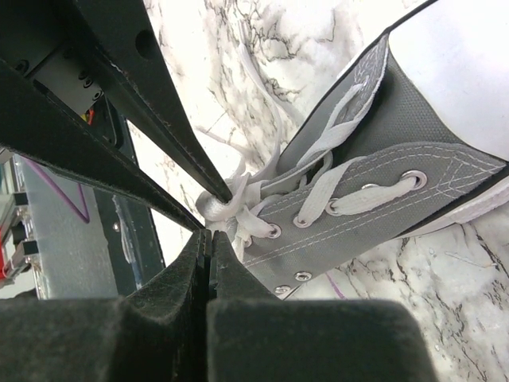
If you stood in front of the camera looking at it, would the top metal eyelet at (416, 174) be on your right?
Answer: no
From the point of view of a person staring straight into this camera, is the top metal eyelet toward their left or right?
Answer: left
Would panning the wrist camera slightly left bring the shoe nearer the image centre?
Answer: no
